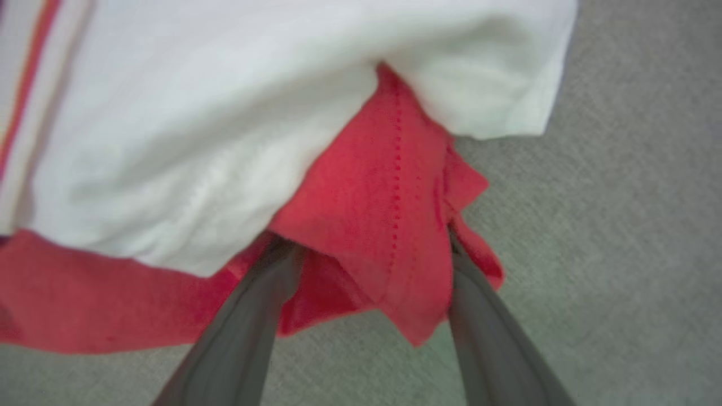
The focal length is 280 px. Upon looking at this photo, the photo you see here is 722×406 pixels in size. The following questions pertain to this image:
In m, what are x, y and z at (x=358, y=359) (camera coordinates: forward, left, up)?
(0.095, 0.000, -0.055)

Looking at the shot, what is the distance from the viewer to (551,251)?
0.091 metres

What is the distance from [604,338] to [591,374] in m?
0.016

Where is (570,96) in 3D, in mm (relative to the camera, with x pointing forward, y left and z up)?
(83, -65, 32)

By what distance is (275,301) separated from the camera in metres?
0.078

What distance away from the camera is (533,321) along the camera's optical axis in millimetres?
95

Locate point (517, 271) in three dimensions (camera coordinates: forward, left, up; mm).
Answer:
(91, -53, -24)

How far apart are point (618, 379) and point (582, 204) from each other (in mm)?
78

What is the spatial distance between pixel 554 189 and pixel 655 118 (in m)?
0.043

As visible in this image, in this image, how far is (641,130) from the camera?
0.087m

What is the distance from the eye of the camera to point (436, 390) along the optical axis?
0.098 metres

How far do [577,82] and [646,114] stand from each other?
0.094ft

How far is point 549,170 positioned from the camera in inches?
3.40

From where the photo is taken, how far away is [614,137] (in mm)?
87

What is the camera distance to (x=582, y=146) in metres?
0.086

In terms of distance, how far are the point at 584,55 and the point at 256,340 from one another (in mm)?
124

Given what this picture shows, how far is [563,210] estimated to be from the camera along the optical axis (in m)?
0.089

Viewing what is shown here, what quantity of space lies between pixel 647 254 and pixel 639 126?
0.046 m
